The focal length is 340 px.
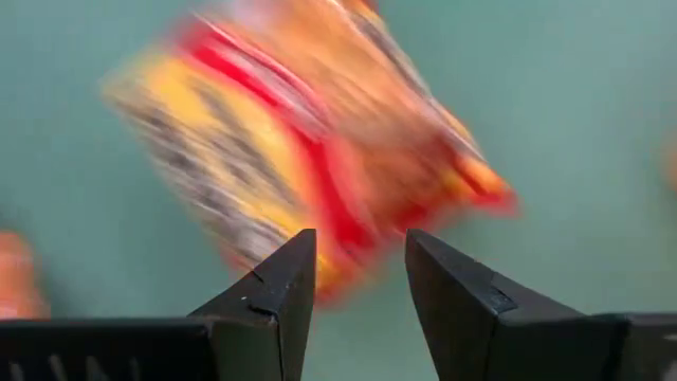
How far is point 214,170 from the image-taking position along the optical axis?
0.503 feet

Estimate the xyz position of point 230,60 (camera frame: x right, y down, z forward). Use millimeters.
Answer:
(-48, -58, 153)

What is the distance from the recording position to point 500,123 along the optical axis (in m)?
0.190

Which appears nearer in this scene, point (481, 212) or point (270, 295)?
point (270, 295)

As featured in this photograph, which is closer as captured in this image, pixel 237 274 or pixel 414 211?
pixel 414 211

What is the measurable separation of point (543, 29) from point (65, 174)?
0.299 meters

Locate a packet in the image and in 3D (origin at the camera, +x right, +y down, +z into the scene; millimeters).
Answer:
(307, 149), at (-13, -17, 147)

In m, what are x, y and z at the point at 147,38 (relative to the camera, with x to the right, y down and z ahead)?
(-0.120, -0.097, 0.218)

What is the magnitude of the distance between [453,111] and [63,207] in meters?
0.243

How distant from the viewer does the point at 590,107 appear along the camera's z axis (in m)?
0.186

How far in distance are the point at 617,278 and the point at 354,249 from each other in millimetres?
143

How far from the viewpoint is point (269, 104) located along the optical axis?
14.9 cm

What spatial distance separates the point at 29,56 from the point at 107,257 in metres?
0.144

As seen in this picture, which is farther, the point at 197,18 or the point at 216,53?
the point at 197,18

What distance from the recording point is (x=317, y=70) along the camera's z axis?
5.70 inches

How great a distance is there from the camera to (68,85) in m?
0.221

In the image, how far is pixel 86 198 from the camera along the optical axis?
0.213m

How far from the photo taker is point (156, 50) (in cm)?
21.7
